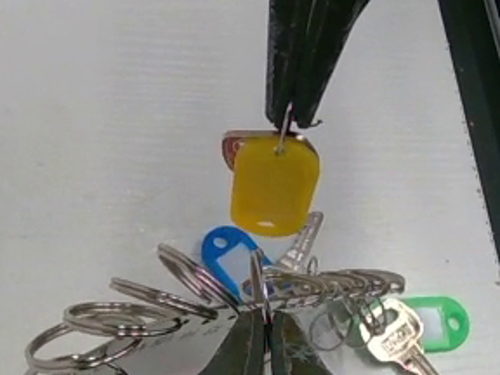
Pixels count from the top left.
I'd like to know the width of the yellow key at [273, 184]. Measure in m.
0.022

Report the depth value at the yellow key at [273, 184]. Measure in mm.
179

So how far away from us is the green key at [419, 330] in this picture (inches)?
10.7

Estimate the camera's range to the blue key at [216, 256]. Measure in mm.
275

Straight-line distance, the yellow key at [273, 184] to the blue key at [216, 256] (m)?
0.100

